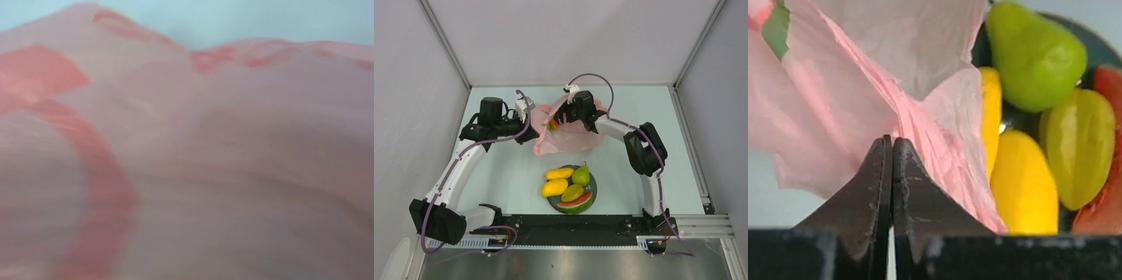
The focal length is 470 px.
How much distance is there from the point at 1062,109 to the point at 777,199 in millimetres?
233

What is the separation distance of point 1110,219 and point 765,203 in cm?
26.8

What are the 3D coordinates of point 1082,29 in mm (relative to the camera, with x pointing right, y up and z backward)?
(130, 99, -422)

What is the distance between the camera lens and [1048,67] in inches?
13.91

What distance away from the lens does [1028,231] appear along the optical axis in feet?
1.114

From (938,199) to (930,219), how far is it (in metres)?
0.011

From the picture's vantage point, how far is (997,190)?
344 millimetres

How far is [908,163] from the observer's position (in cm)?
12.2

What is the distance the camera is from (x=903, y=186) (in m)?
0.105

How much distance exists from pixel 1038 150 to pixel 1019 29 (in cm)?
9.5

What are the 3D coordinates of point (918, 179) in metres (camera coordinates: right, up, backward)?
(-0.004, -0.009, -0.110)

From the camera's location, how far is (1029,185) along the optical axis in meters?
0.348

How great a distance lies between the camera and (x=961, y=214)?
0.091 meters

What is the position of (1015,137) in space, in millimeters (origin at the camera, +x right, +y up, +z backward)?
(61, 3, -366)

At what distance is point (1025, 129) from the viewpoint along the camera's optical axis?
39.6cm

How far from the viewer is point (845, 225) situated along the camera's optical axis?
8.3cm
